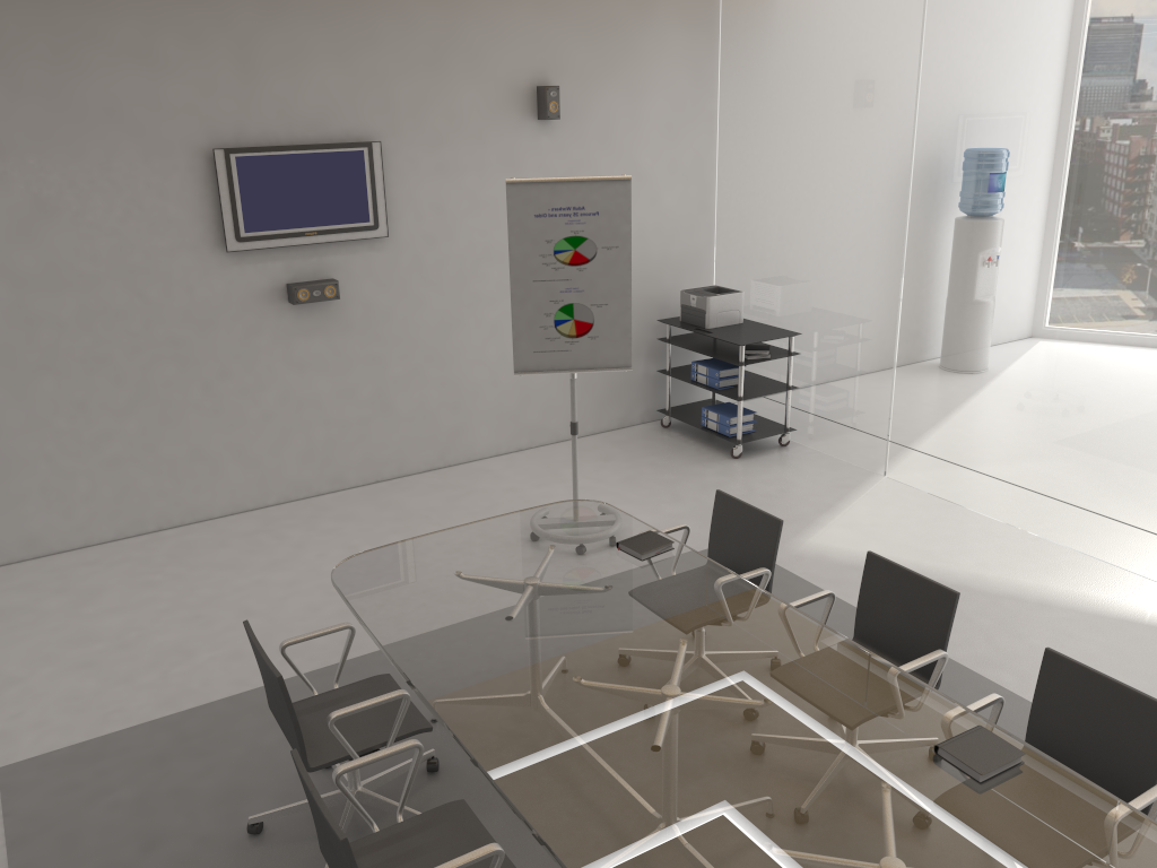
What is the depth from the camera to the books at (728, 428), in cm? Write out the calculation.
Edge pixels: (702, 426), (754, 428)
Real size across the line of sight ~ 38.0 cm
Apparent size = sqrt((754 - 702)**2 + (428 - 426)**2) = 52 px
Focal length ~ 1000 px
Distance from the camera = focal length * real size / apparent size = 1000 * 38.0 / 52 = 730.8 cm
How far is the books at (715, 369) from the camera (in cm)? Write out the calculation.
Edge pixels: (691, 363), (737, 375)
Real size across the line of sight ~ 35.2 cm
Apparent size = sqrt((737 - 691)**2 + (375 - 363)**2) = 48 px
Distance from the camera = focal length * real size / apparent size = 1000 * 35.2 / 48 = 733.3 cm
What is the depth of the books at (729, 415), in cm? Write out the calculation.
Edge pixels: (701, 413), (754, 413)
Real size across the line of sight ~ 39.1 cm
Apparent size = 754 - 701 = 53 px
Distance from the camera = focal length * real size / apparent size = 1000 * 39.1 / 53 = 737.7 cm
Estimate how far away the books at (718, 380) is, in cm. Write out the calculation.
Edge pixels: (692, 379), (738, 382)
Real size across the line of sight ~ 34.6 cm
Apparent size = sqrt((738 - 692)**2 + (382 - 379)**2) = 46 px
Distance from the camera = focal length * real size / apparent size = 1000 * 34.6 / 46 = 752.2 cm
